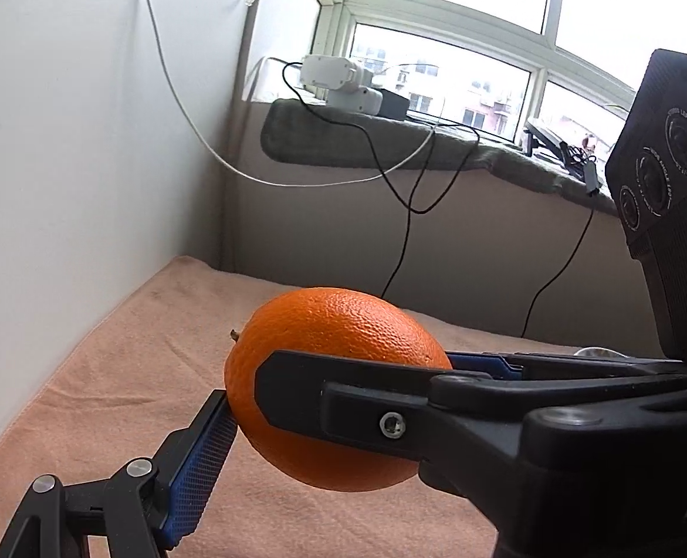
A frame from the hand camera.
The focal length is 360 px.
- Distance of the surface at (279, 87) from the lens?
- around 19.8 in
- From the viewpoint of this shot, is the surface at (171, 246) under 12 in away?
- no
- Measure the straight-line distance from the surface at (524, 487) to the surface at (412, 497).
- around 8.1 in
- Does the surface at (167, 456) appear closer to the camera than the surface at (524, 487) in this picture?
- no
